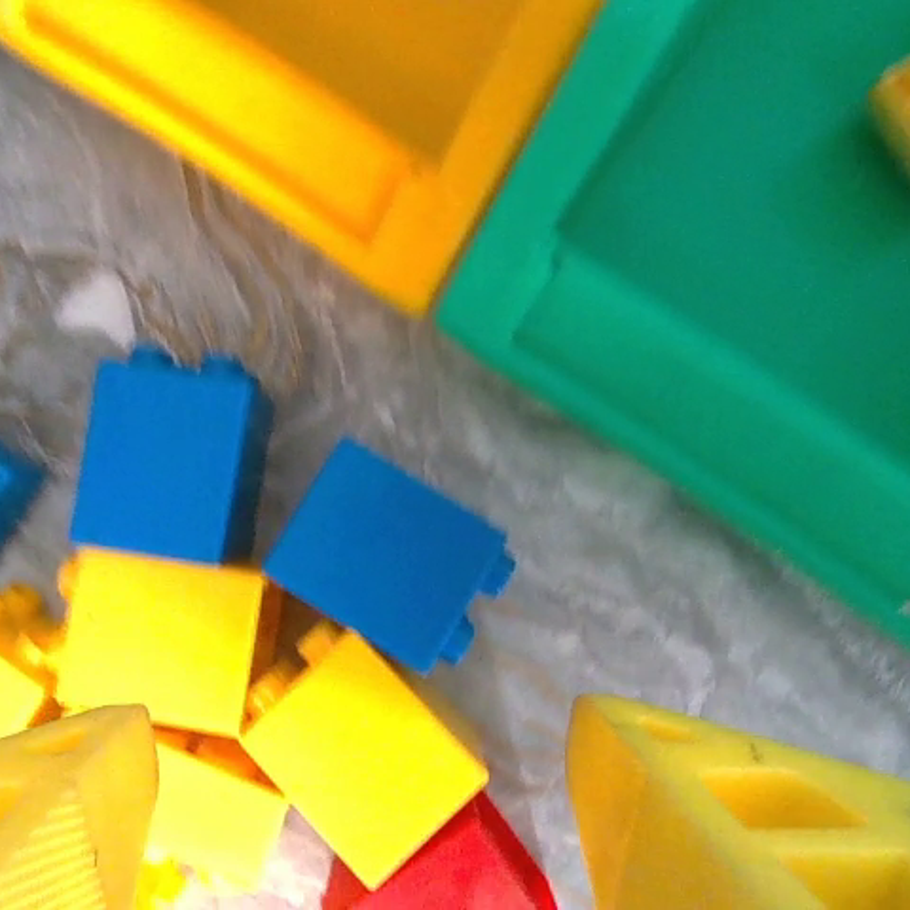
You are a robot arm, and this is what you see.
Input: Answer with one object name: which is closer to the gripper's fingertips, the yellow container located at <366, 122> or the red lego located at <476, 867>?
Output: The red lego.
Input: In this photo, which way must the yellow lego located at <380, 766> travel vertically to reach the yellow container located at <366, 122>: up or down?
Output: Up.
